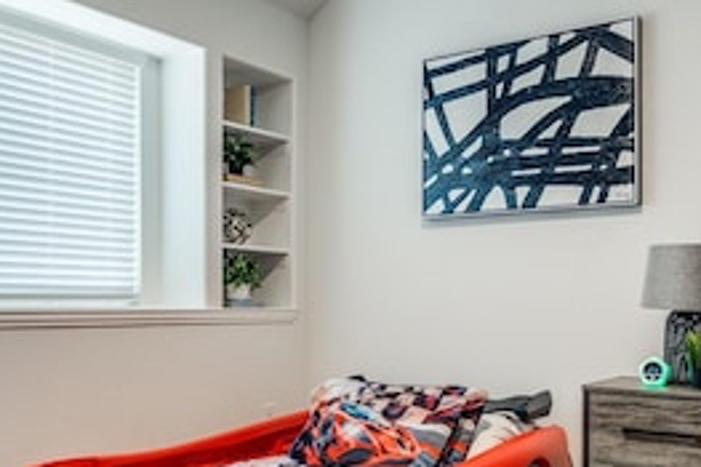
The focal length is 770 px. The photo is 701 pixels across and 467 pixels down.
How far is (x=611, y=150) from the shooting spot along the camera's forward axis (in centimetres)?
289

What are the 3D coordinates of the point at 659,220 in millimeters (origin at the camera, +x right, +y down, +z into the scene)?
(1138, -42, 2811)

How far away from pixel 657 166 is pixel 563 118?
403mm

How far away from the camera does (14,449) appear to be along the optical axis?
8.68 feet

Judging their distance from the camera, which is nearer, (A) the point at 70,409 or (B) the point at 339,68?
(A) the point at 70,409

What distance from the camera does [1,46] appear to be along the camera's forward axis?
123 inches

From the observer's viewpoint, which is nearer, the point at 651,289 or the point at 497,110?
the point at 651,289

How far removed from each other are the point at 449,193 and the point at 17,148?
1.75 metres

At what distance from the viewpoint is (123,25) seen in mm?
3214

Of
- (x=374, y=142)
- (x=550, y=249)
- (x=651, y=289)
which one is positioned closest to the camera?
(x=651, y=289)

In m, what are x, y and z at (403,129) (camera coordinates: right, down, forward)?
(0.25, -0.46, 3.53)

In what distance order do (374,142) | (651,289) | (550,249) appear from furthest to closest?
(374,142), (550,249), (651,289)

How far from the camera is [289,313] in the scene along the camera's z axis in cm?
372

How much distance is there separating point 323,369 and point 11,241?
1.50m

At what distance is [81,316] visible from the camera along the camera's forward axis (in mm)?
2875

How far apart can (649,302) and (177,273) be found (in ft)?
6.69

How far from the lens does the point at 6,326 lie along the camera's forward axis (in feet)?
8.73

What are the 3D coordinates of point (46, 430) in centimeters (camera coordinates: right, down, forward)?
(-108, 71, 275)

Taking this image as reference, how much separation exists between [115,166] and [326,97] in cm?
105

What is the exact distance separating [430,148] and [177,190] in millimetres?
1150

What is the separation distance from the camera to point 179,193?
11.6 feet

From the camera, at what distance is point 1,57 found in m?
3.12

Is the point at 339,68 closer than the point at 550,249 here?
No
